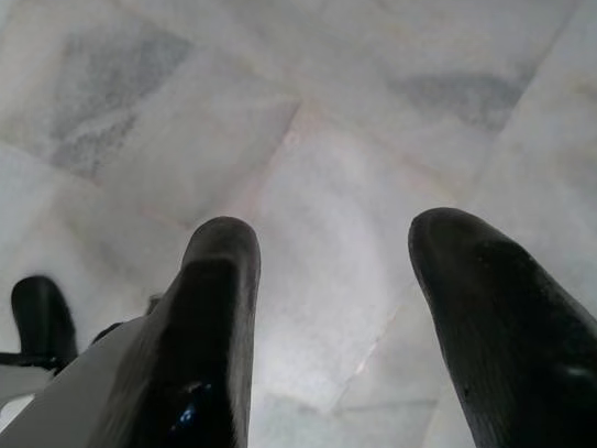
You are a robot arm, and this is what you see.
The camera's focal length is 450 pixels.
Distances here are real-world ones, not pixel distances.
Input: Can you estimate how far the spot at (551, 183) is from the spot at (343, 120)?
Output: The distance is about 33.0 centimetres.
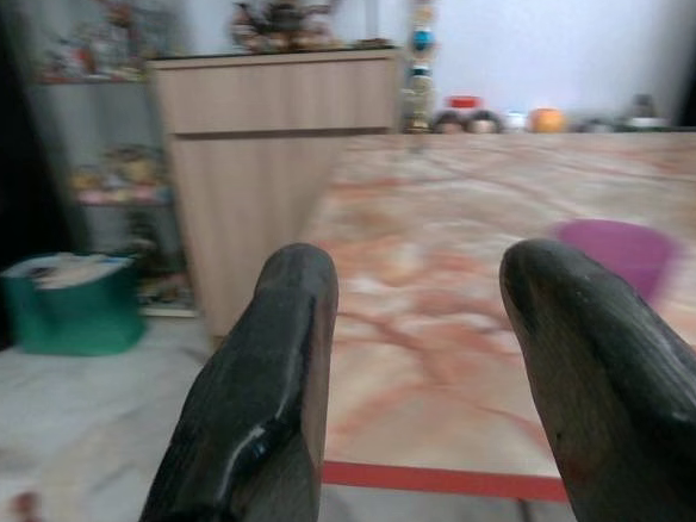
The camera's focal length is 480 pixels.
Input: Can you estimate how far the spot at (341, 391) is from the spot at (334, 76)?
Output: The distance is about 93.6 centimetres.
